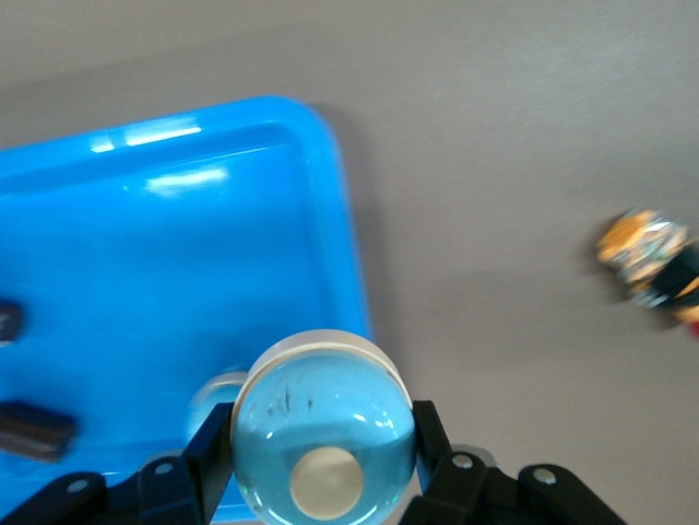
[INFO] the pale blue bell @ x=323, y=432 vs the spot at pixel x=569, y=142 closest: The pale blue bell @ x=323, y=432.
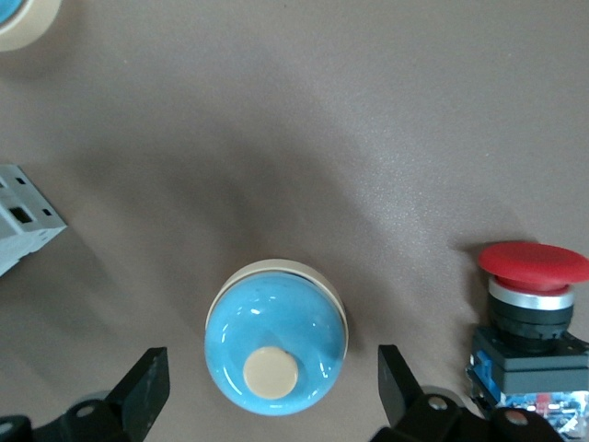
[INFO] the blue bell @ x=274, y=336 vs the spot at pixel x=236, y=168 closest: The blue bell @ x=274, y=336.
